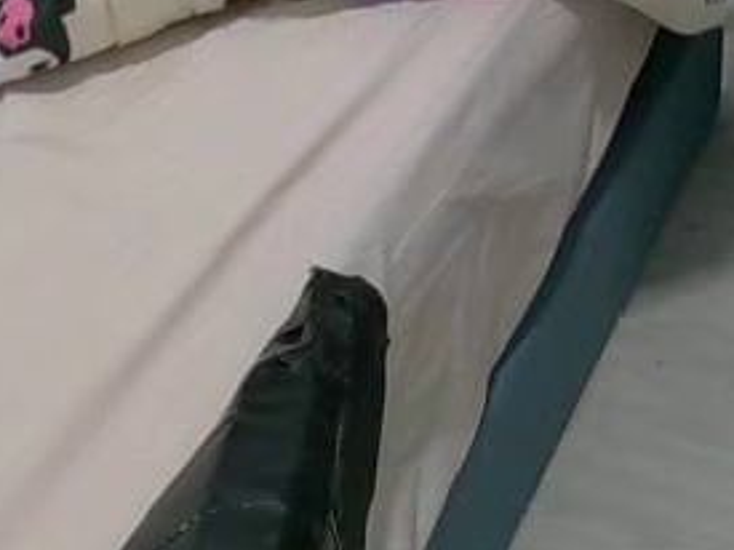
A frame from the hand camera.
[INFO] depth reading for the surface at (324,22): 82.0 centimeters
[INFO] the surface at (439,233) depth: 71.7 centimeters
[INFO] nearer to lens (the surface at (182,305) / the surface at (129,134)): The surface at (182,305)
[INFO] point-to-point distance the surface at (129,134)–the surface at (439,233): 23.7 centimeters
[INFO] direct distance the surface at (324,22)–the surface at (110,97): 16.7 centimeters
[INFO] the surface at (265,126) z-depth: 75.7 centimeters
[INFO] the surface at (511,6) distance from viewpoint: 79.5 centimeters
